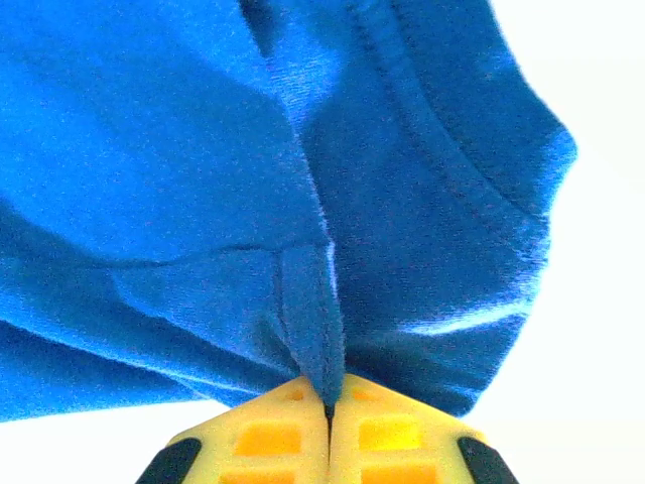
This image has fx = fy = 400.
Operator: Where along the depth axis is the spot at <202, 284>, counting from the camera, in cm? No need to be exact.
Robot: About 10 centimeters.
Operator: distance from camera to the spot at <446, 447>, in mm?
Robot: About 61 millimeters.
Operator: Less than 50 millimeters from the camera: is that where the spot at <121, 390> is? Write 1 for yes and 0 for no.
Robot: 0
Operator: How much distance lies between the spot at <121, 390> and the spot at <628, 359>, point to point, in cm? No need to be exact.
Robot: About 14 centimeters.
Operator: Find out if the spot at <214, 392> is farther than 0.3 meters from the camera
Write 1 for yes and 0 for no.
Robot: 0
